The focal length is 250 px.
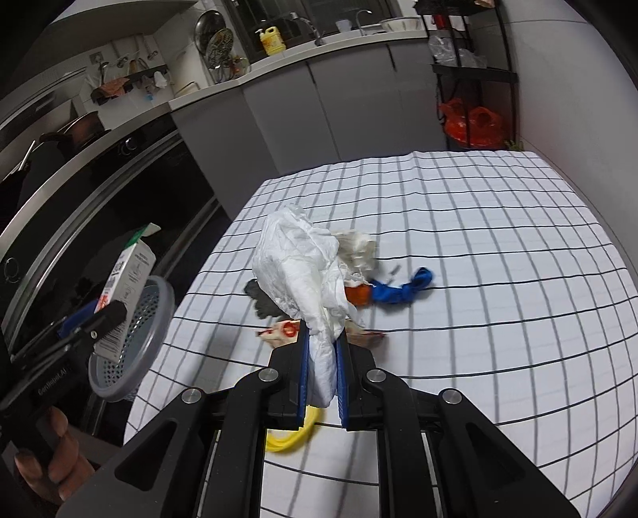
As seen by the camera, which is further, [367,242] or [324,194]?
[324,194]

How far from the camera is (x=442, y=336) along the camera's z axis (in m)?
0.20

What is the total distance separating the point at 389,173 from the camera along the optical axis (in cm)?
42.2

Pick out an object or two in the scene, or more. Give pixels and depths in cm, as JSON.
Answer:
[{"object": "crumpled white tissue", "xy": [302, 270], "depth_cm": 11.2}, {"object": "checked tablecloth", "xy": [478, 238], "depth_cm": 25.7}, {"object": "bin", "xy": [132, 342], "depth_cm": 42.7}, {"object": "box", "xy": [123, 287], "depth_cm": 14.6}, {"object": "blue scrap", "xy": [402, 289], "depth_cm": 22.5}]

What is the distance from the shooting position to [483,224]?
0.886ft

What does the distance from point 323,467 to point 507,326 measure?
0.671 feet

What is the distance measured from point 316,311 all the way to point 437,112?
112.2 centimetres

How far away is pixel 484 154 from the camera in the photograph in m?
0.39

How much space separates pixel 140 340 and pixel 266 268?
532 mm

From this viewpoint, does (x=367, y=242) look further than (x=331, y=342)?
Yes

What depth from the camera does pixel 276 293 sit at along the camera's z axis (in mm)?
128

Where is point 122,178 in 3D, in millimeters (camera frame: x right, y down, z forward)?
(-534, -252, 461)

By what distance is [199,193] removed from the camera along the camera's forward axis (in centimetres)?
74.7

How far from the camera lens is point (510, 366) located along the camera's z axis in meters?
0.15

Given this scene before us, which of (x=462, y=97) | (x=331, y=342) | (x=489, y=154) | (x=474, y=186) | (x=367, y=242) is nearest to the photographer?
(x=331, y=342)

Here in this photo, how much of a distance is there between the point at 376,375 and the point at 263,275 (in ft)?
0.26

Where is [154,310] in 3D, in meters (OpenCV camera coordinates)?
(-0.383, 0.090, 0.466)

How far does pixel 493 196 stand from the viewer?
298 mm
